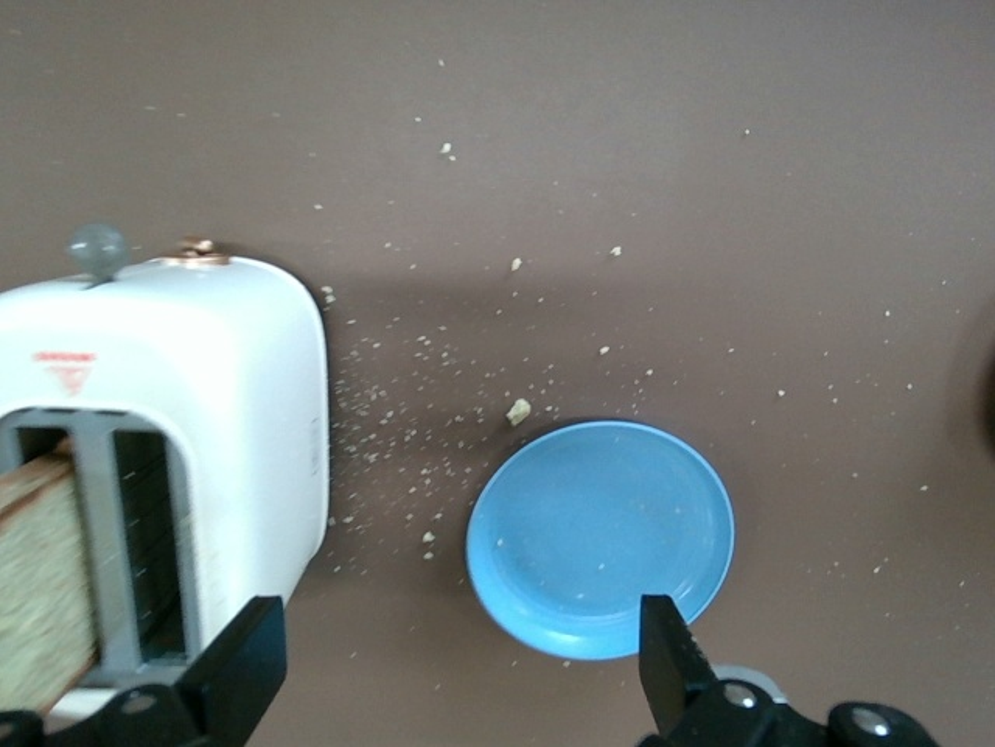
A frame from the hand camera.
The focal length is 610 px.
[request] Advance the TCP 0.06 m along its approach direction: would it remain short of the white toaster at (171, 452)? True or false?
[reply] True.
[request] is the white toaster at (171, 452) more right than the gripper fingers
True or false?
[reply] False.
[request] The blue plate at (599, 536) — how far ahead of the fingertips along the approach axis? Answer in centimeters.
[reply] 29.2 cm.
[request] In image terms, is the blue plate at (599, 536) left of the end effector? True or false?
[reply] False.
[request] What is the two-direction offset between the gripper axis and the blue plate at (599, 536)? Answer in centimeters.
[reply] 8.4 cm right and 8.3 cm down.
